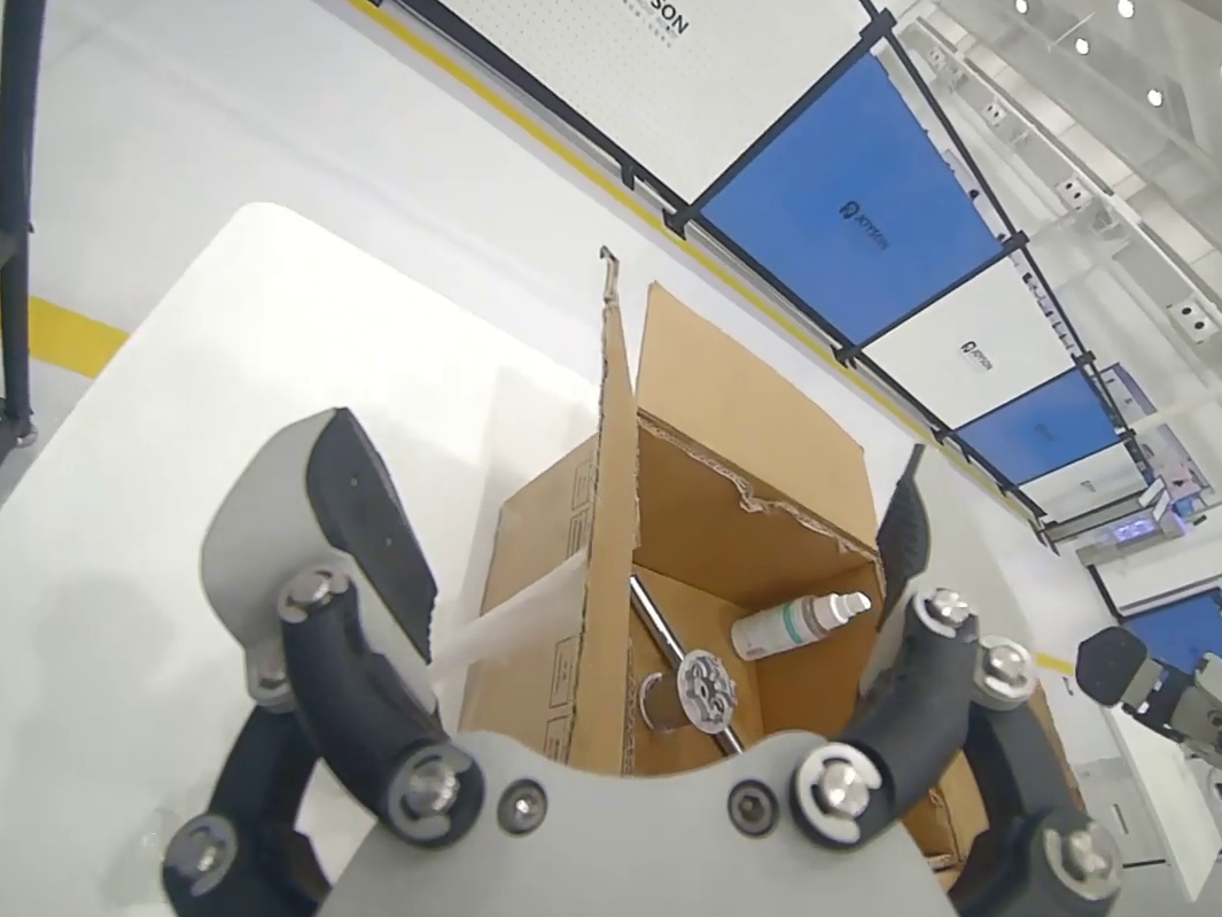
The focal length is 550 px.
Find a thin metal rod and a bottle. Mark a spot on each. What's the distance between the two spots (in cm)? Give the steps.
Thin metal rod: at (644, 604), depth ~ 47.2 cm
Bottle: at (792, 624), depth ~ 49.7 cm
Difference in the image plane ~ 13.8 cm
Depth difference = 49.7 - 47.2 = 2.5 cm
Straight-line distance = sqrt(difference in the image plane**2 + depth difference**2) = sqrt(13.8**2 + 2.5**2) = 14.0 cm
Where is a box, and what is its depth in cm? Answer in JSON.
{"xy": [721, 486], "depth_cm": 41.2}
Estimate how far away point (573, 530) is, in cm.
32.9
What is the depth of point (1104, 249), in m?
5.264
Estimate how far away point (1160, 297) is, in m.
4.952
